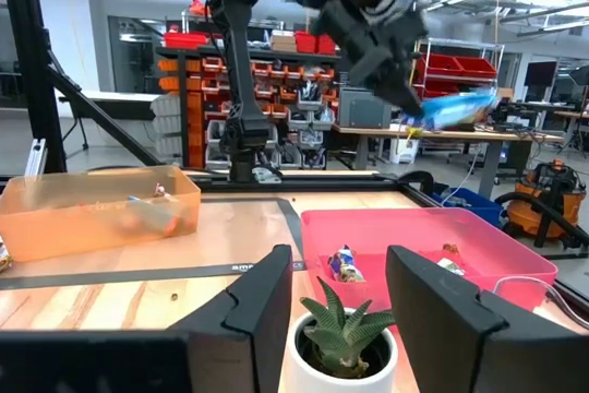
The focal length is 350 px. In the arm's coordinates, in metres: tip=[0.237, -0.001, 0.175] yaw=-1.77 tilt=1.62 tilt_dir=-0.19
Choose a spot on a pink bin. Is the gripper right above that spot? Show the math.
Pink bin: pixel (371, 229)
Spot straight below the gripper: below the picture
Offset right in the picture: about 0.090 m
Offset up in the picture: about 0.380 m
Picture right, in the arm's axes = (cos(yaw), sin(yaw)) = (cos(-1.77), sin(-1.77)) = (-0.198, -0.980)
Picture up, in the arm's axes = (-sin(yaw), cos(yaw)) = (0.980, -0.198)
Move = offset right * picture right + offset up * picture up = 0.090 * (-0.198, -0.980) + 0.380 * (0.980, -0.198) = (0.355, -0.163) m
Target = tip + move = (0.237, -0.001) + (0.355, -0.163) = (0.592, -0.164) m
Length of the move = sqrt(0.355^2 + (-0.163)^2) = 0.391 m
Lined up (within 0.02 m)? 0.391 >= 0.02, so no
